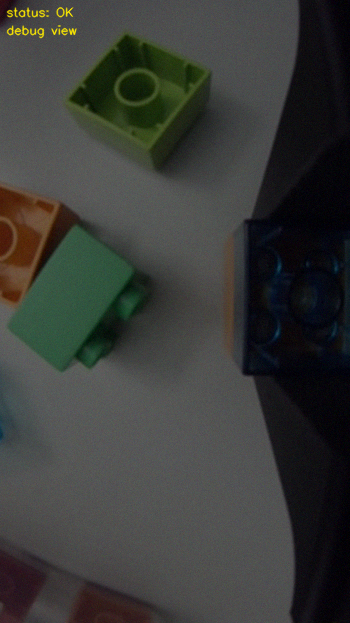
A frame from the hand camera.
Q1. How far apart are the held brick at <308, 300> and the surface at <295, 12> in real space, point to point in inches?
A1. 4.8

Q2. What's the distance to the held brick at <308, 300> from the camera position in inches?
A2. 3.3

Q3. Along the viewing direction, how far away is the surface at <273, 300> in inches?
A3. 3.3

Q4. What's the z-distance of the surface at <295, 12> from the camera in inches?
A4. 4.4

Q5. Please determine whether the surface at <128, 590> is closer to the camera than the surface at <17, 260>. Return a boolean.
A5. false

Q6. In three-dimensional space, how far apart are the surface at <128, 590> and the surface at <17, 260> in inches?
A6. 5.2

